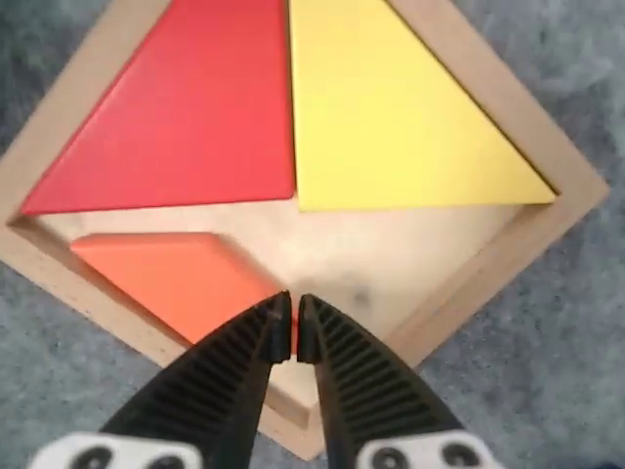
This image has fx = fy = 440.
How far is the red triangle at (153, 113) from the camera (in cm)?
10.2
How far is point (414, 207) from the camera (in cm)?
11.6
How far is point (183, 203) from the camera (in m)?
0.114
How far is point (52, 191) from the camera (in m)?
0.111
